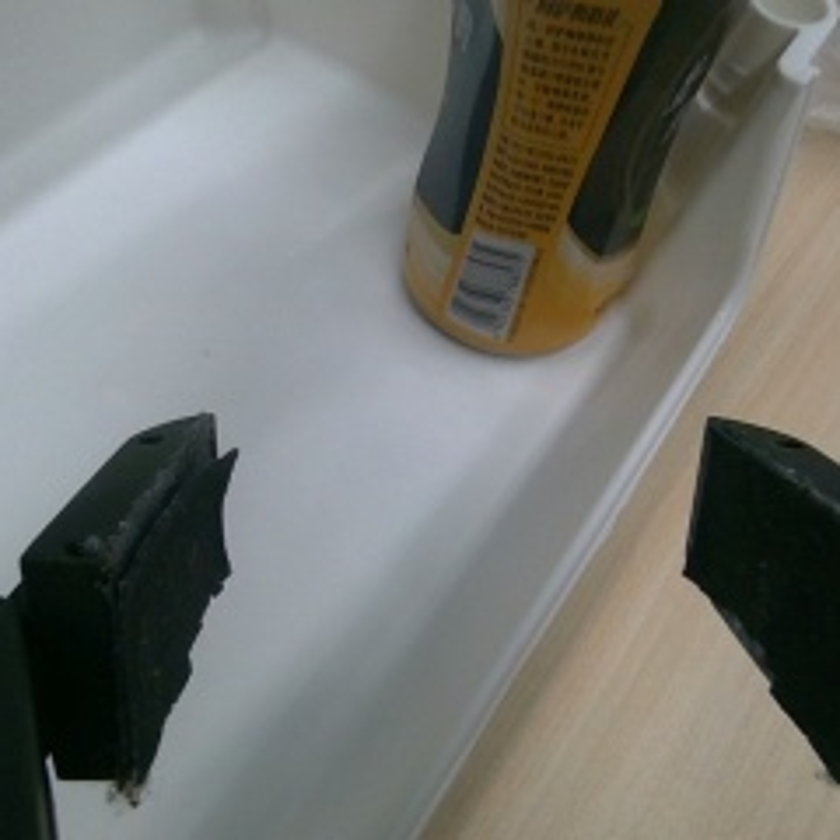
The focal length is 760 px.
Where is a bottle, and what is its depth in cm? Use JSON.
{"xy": [575, 75], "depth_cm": 13.4}
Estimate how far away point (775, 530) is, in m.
0.08
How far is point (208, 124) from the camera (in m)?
0.24
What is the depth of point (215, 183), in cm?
23.1
